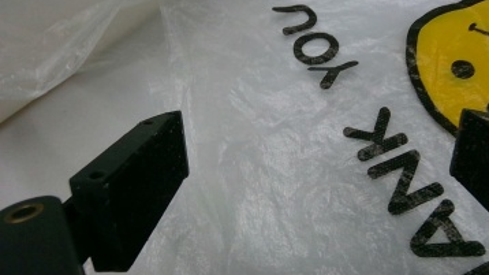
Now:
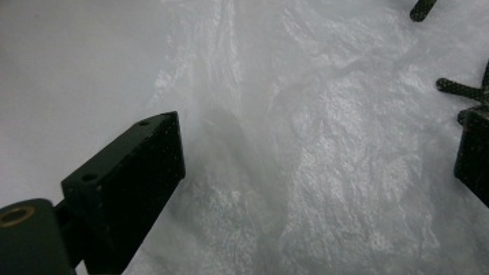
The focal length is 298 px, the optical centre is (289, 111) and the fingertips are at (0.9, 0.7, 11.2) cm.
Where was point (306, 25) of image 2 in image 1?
[246, 99]
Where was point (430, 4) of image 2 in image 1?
[334, 76]
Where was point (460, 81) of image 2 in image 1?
[360, 128]
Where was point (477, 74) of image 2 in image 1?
[371, 122]
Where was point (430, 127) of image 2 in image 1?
[338, 164]
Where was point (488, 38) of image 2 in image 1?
[379, 95]
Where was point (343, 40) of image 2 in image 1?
[273, 107]
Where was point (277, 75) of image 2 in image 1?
[225, 137]
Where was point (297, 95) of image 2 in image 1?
[241, 149]
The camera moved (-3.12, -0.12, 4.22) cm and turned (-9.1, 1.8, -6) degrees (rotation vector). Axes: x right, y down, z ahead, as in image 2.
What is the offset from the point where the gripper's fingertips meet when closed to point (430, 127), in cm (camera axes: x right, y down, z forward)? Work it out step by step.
In image 1: (338, 164)
Lens distortion: small
Without the rotation = (338, 164) rotated by (9.1, -1.8, 6) degrees = (324, 120)
Disparity in x = 324 - 430 = -106 px
Pixels from centre = 324 - 289 = 35 px
Depth = (focal length * move right - pixels from centre * move ahead) / disparity = (298 * (-3.12) - 35 * 4.22) / (-106) = (-929.76 - 147.7) / (-106) = -1077.46 / (-106) = 10.2 cm
Right of the camera = (x - centre x) * depth / focal length = (430 - 289) * 10.2 / 298 = 4.8 cm
Down from the camera = (y - centre y) * depth / focal length = (127 - 111) * 10.2 / 298 = 0.5 cm
Offset = (right, down, depth) - fingertips = (4.8, 0.5, 10.2) - (0.9, 0.7, 11.2) = (3.9, -0.2, -1.0) cm
Would the fingertips close on that exact spot? maybe
